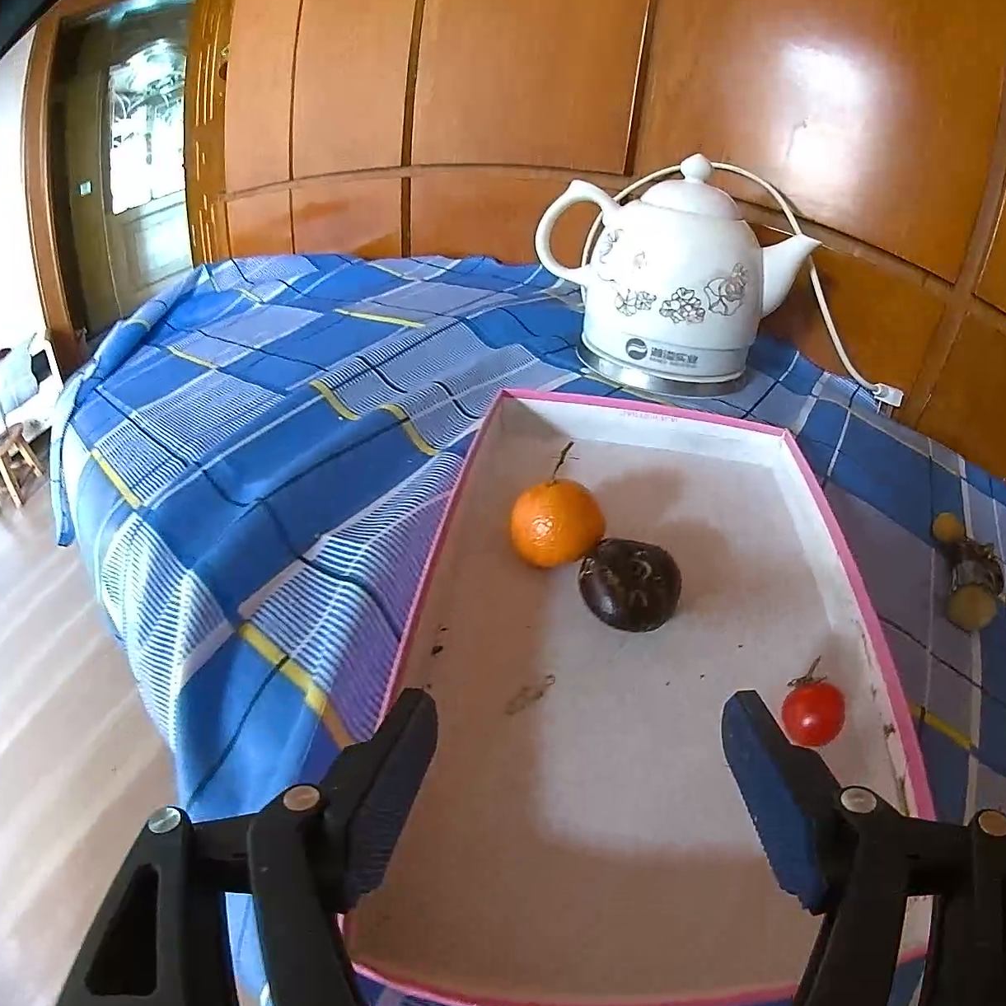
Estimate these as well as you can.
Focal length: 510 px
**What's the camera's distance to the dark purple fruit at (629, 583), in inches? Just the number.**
7.8

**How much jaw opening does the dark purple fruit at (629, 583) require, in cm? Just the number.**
4.2

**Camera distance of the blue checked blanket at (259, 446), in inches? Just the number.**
10.8

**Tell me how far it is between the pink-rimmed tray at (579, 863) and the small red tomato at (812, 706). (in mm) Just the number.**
100

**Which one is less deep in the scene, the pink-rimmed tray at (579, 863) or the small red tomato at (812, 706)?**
pink-rimmed tray

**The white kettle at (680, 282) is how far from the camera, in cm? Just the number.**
32.2

